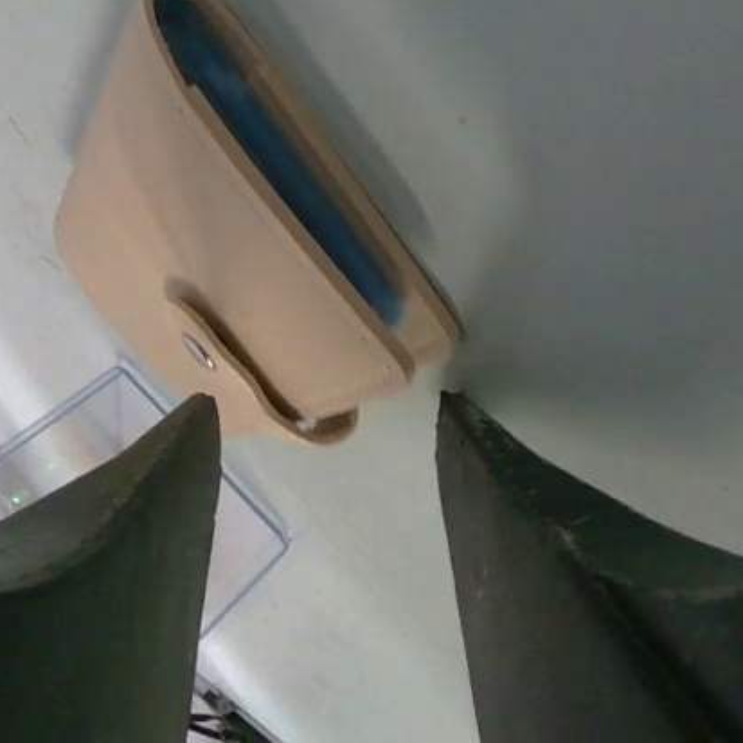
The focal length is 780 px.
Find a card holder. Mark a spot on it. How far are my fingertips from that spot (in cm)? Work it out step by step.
Where the fingertips would meet: pixel (329, 404), depth: about 14.9 cm
Card holder: pixel (238, 279), depth: about 13.9 cm
Forward = object depth - fingertip depth = 13.9 - 14.9 = -1.0 cm
Right of the fingertips: about -1.6 cm
Down from the fingertips: about -2.3 cm
Straight-line distance = sqrt(forward^2 + right^2 + down^2) = sqrt((-1.0)^2 + (-1.6)^2 + (-2.3)^2) = 3.0 cm
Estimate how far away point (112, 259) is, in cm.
17.8
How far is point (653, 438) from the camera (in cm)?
11.5
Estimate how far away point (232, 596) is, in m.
0.39
